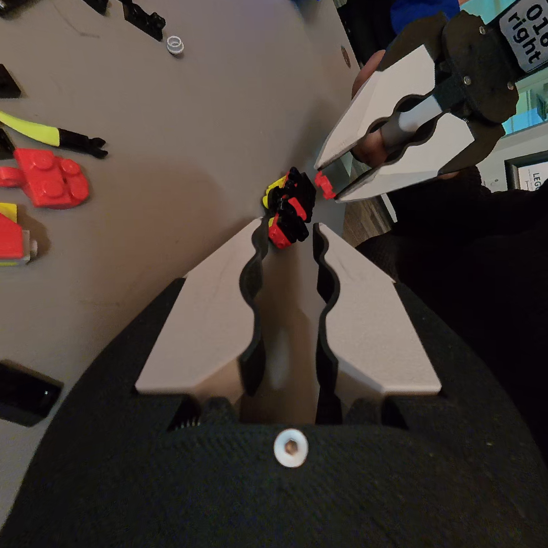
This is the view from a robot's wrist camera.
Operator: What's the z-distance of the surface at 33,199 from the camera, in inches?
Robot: 3.3 inches
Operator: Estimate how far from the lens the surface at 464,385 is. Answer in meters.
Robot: 0.063 meters
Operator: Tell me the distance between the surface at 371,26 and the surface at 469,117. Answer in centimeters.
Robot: 239.3 centimeters
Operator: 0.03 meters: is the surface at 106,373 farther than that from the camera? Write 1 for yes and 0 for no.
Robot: 1
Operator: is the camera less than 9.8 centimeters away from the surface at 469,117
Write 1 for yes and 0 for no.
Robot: 0
